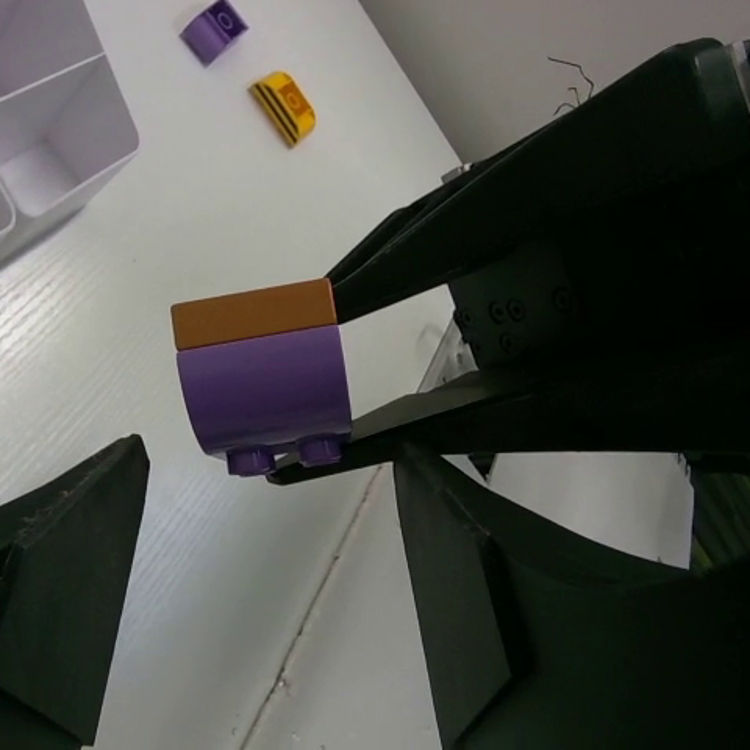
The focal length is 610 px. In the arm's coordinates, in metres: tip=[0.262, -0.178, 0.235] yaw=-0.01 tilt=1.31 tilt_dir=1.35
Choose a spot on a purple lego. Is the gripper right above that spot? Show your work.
Purple lego: pixel (266, 397)
Spot straight below the gripper: (267, 451)
Gap right in the image ≈ -0.019 m
Gap up in the image ≈ 0.003 m
Image right, in the arm's axes = (cos(yaw), sin(yaw)) = (cos(-0.01), sin(-0.01)) = (1.000, -0.010)
Image up, in the arm's axes = (-sin(yaw), cos(yaw)) = (0.010, 1.000)
Move = gap right · image right + gap up · image up = -0.019 · (1.000, -0.010) + 0.003 · (0.010, 1.000) = (-0.019, 0.003) m
Target = tip + move = (0.262, -0.178) + (-0.019, 0.003) = (0.243, -0.175) m
Length of the move = √((-0.019)² + 0.003²) = 0.019 m
Lined up (within 0.02 m)? 0.019 < 0.02, so yes
